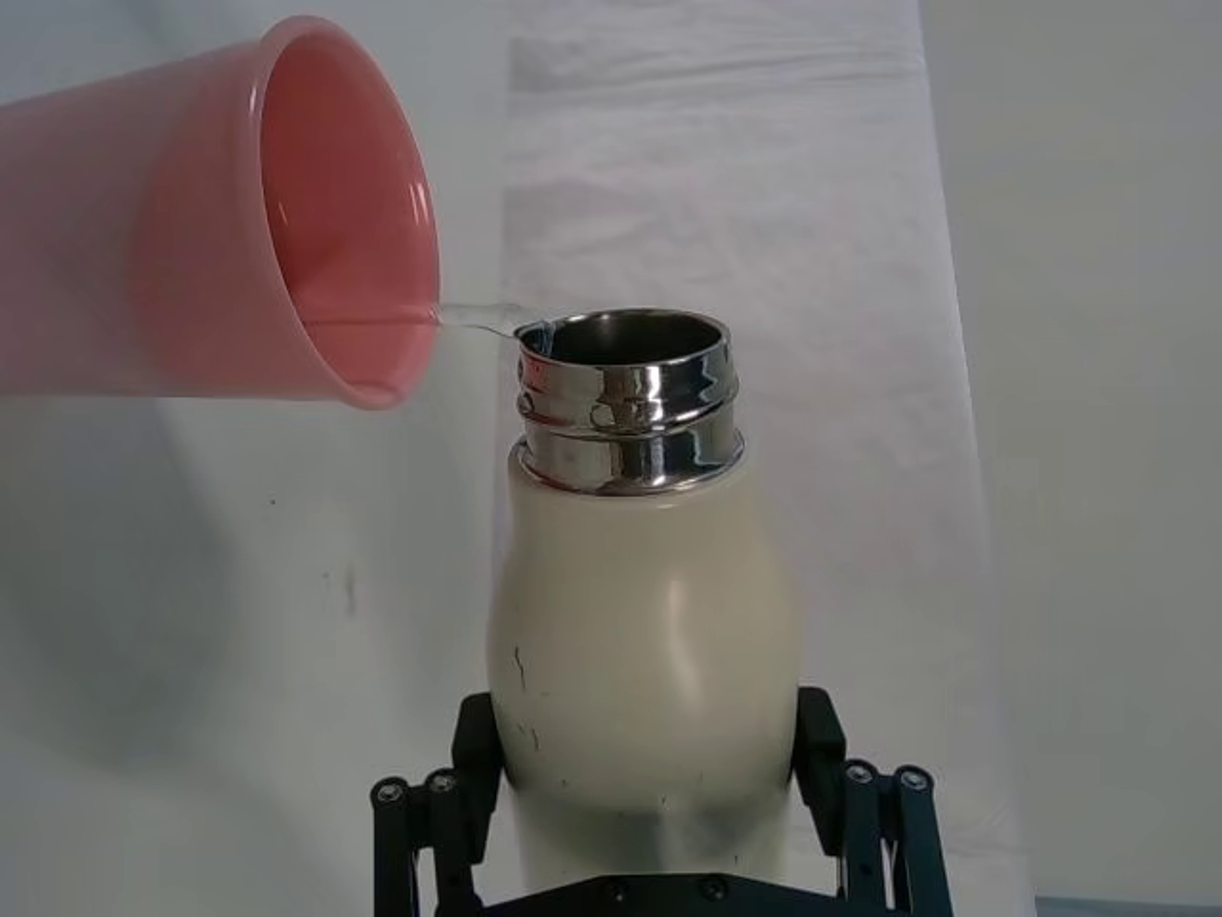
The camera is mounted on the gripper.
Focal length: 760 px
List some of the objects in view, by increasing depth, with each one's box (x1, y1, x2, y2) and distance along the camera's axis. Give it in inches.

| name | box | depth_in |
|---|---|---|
| pink plastic cup | [0, 17, 439, 407] | 4.3 |
| white cloth | [0, 0, 506, 917] | 8.7 |
| white cloth | [504, 0, 1033, 917] | 22.3 |

